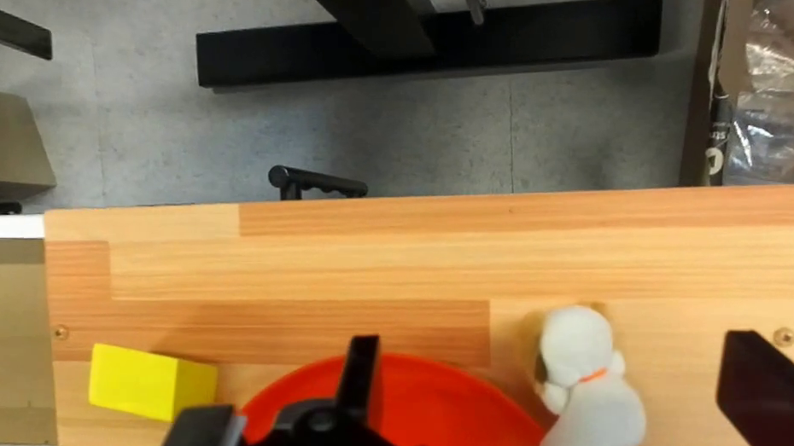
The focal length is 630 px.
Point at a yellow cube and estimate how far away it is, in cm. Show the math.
Pixel: (149, 385)
Endpoints: (145, 416), (157, 355)
Span in pixels = √((157 − 145)² + (416 − 355)²) = 62 px
Physical span ≈ 2.7 cm
Distance from the camera = focal length × physical span ÷ span in pixels = 630 × 2.7 ÷ 62 = 27.4 cm
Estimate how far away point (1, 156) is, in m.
0.878
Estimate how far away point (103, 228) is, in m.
0.307
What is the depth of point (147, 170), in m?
0.925
